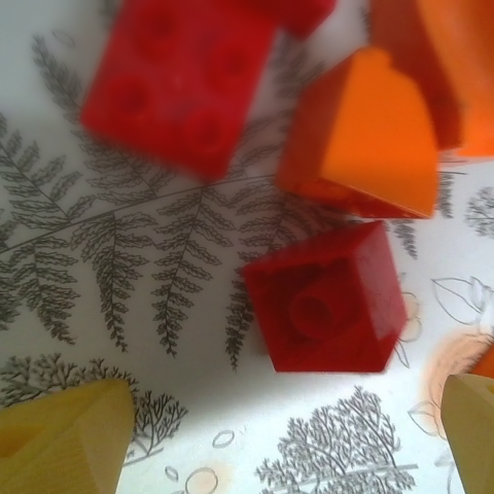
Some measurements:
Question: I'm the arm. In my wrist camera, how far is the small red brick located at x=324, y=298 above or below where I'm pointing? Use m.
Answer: up: 0.017 m

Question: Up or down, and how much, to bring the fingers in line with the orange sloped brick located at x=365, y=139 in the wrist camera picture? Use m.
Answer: up: 0.055 m

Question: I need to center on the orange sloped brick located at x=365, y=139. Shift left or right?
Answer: right

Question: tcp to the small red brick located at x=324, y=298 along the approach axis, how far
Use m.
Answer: 0.015 m

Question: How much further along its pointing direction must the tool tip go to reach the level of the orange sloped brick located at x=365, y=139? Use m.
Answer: 0.020 m

